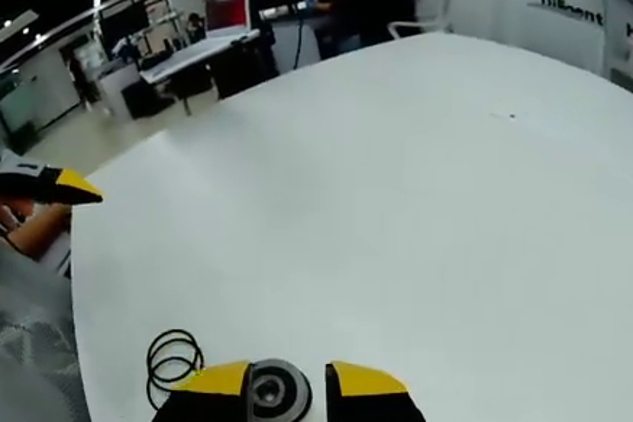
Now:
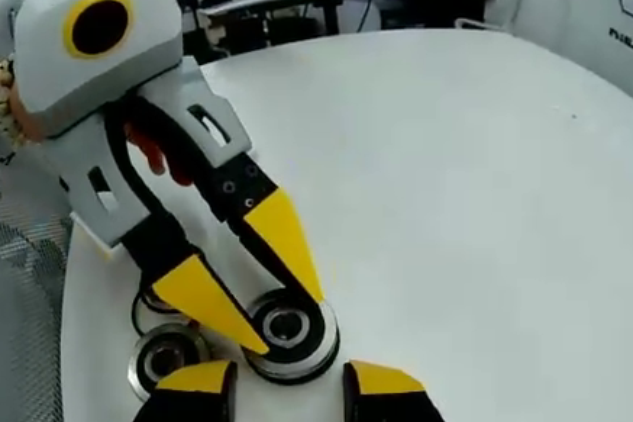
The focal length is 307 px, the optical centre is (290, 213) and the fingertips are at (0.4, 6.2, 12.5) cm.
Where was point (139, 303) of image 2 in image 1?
[151, 385]
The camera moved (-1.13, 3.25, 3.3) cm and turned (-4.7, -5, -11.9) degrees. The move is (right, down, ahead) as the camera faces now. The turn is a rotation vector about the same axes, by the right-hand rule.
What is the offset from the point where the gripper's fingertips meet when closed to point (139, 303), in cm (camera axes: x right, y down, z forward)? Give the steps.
Match in image 1: (151, 385)
Lens distortion: too large to triangulate
Estimated depth ~ 15.6 cm
Right of the camera ~ -8.6 cm
Down from the camera ~ 5.2 cm
From the fingertips = (right, down, depth) - fingertips = (-8.6, 5.2, 15.6) - (0.4, 6.2, 12.5) = (-9.0, -1.0, 3.1) cm
Would closing now pinch that exact spot? no
